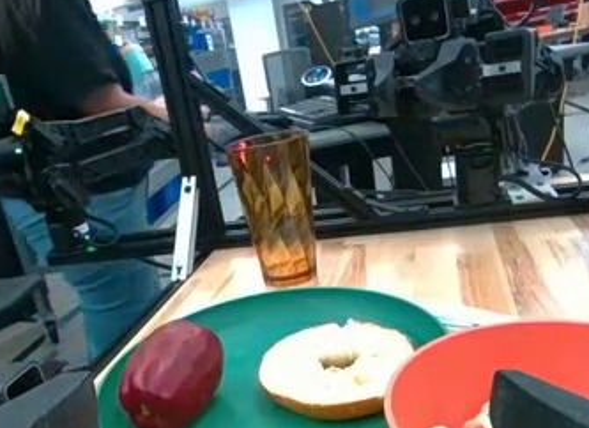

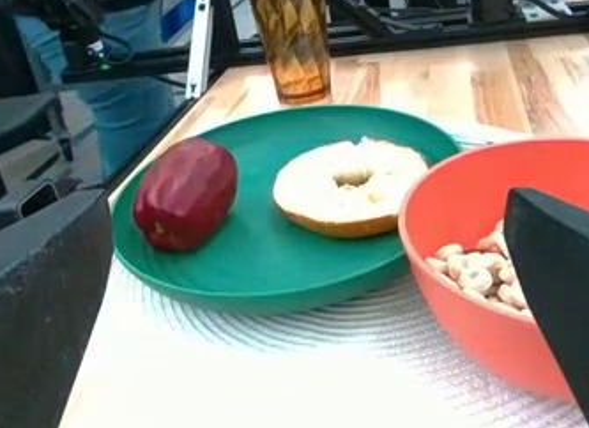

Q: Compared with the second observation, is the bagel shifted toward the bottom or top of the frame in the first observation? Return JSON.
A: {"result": "bottom"}
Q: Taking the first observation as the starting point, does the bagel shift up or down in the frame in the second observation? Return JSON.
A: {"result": "up"}
